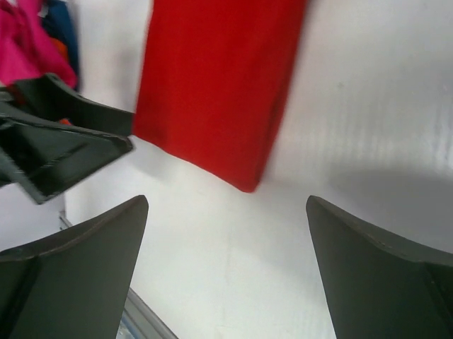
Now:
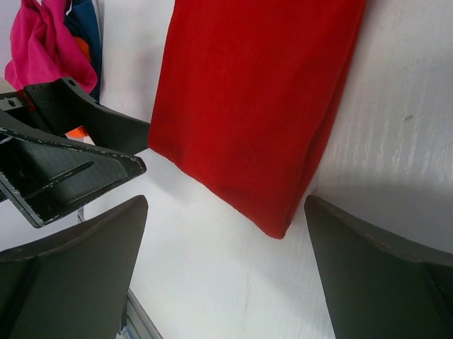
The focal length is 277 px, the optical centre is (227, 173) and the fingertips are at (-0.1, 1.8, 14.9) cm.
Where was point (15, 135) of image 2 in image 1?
[17, 120]
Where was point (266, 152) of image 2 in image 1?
[237, 124]
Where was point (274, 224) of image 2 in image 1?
[247, 180]
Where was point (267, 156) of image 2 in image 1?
[238, 127]
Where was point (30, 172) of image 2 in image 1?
[30, 154]
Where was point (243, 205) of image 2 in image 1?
[220, 171]
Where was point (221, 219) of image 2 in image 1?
[201, 190]
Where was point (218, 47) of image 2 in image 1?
[193, 40]
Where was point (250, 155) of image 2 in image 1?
[224, 128]
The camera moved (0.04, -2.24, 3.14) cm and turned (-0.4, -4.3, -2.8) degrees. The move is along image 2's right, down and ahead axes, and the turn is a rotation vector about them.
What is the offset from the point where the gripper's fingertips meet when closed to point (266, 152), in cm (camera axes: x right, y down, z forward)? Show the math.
Match in image 1: (237, 124)
Lens distortion: small
Corrected for the turn = (237, 124) rotated by (0.4, 4.3, 2.8) degrees = (260, 123)
Disparity in y = 123 - 152 = -29 px
Pixels from centre = 123 - 173 = -50 px
Depth = (focal length × move down - pixels from centre × move ahead) / disparity = (277 × (-2.24) - (-50) × 3.14) / (-29) = (-620.48 - (-157)) / (-29) = -463.48 / (-29) = 16.0 cm
Right of the camera = (x - centre x) × depth / focal length = (266 - 227) × 16.0 / 277 = 2.3 cm
Down from the camera = (y - centre y) × depth / focal length = (152 - 173) × 16.0 / 277 = -1.2 cm
From the fingertips = (right, down, depth) - fingertips = (2.3, -1.2, 16.0) - (-0.1, 1.8, 14.9) = (2.4, -3.0, 1.1) cm
Between the fingers? no
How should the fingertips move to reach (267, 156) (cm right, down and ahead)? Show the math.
Match in image 1: (238, 127)
Lens distortion: small
Corrected for the turn = (238, 127) rotated by (0.4, 4.3, 2.8) degrees = (261, 126)
Disparity in y = 126 - 156 = -30 px
Pixels from centre = 126 - 173 = -47 px
Depth = (focal length × move down - pixels from centre × move ahead) / disparity = (277 × (-2.24) - (-47) × 3.14) / (-30) = (-620.48 - (-147.58)) / (-30) = -472.9 / (-30) = 15.8 cm
Right of the camera = (x - centre x) × depth / focal length = (267 - 227) × 15.8 / 277 = 2.3 cm
Down from the camera = (y - centre y) × depth / focal length = (156 - 173) × 15.8 / 277 = -1.0 cm
From the fingertips = (right, down, depth) - fingertips = (2.3, -1.0, 15.8) - (-0.1, 1.8, 14.9) = (2.4, -2.8, 0.9) cm
Between the fingers? no
